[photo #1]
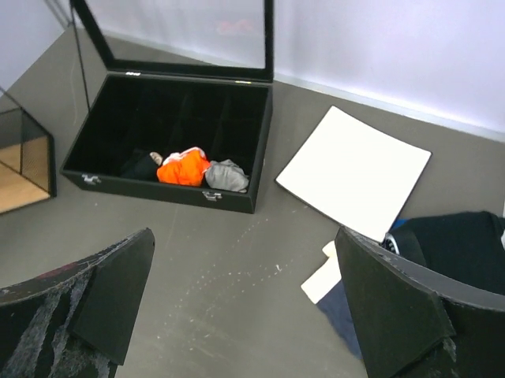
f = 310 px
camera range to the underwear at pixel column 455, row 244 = 45.2 centimetres
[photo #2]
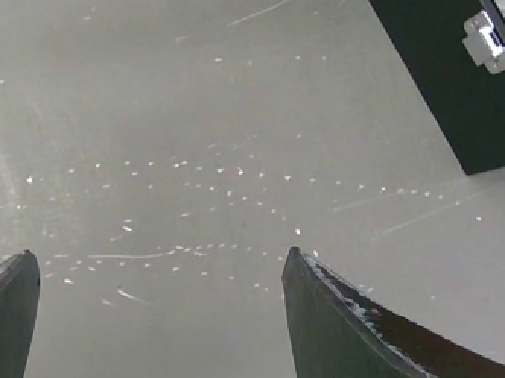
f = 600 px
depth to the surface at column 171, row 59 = 33.2 centimetres
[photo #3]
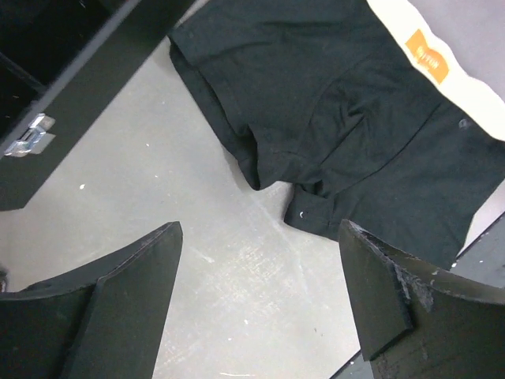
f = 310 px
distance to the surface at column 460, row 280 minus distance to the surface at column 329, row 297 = -21.8 centimetres
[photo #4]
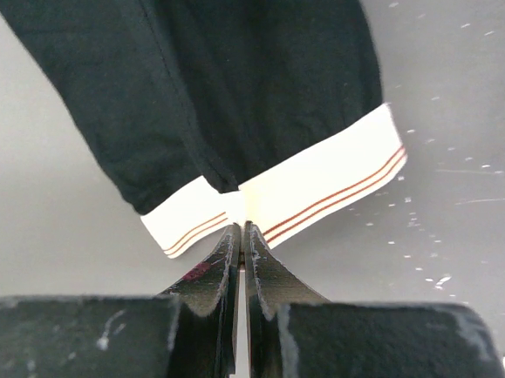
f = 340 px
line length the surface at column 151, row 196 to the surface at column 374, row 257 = 15.2 centimetres
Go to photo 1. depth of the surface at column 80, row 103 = 72.3 centimetres
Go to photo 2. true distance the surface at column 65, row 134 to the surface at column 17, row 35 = 6.1 centimetres
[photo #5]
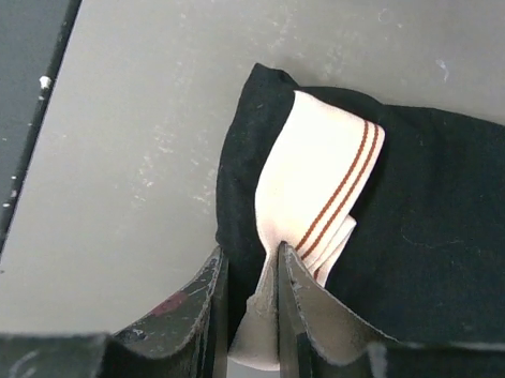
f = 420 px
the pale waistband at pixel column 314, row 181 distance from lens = 13.7 centimetres
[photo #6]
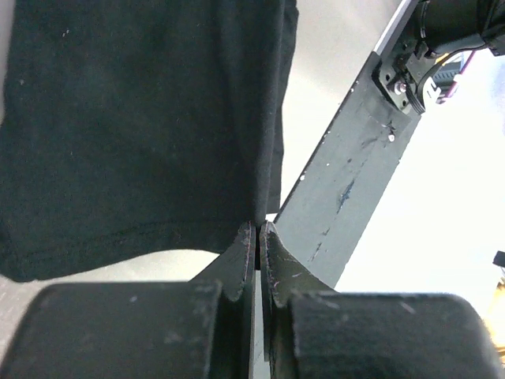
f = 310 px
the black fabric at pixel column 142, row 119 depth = 20.0 centimetres
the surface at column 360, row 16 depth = 29.1 centimetres
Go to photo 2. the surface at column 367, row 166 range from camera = 35.8 centimetres
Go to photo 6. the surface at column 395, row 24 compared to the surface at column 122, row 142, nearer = The surface at column 122, row 142
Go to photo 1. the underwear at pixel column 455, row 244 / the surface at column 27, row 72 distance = 101.9 centimetres
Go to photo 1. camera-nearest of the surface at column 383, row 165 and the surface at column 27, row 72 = The surface at column 383, row 165
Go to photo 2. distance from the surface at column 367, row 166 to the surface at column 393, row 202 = 2.6 centimetres
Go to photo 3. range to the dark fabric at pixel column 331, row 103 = 28.8 centimetres
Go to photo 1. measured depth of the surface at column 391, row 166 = 56.9 centimetres
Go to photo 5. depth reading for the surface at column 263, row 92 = 14.5 centimetres
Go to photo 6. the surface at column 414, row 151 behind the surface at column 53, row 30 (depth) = 20.8 centimetres
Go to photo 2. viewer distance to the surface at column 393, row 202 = 35.9 centimetres
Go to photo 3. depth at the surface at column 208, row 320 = 27.7 centimetres
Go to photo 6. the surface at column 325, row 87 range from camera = 28.3 centimetres
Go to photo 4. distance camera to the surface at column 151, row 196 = 20.7 centimetres
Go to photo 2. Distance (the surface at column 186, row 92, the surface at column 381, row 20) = 13.1 centimetres
